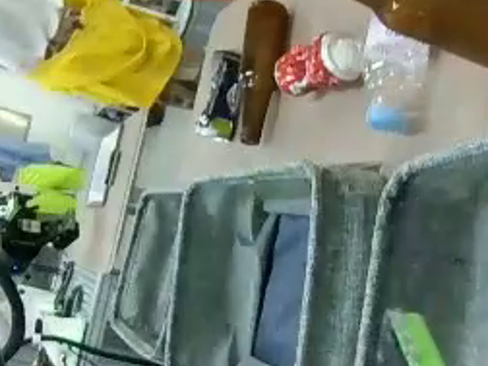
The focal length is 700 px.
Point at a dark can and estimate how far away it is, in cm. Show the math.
Pixel: (219, 117)
Edges: (212, 138), (234, 54)
Apparent size = √((234 - 212)² + (138 - 54)²) = 87 px
Actual size ≈ 12.5 cm
Depth = focal length · actual size / apparent size = 700 · 12.5 / 87 = 100.6 cm
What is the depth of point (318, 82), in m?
0.718
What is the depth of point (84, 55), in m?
2.595
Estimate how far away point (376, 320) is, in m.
0.409
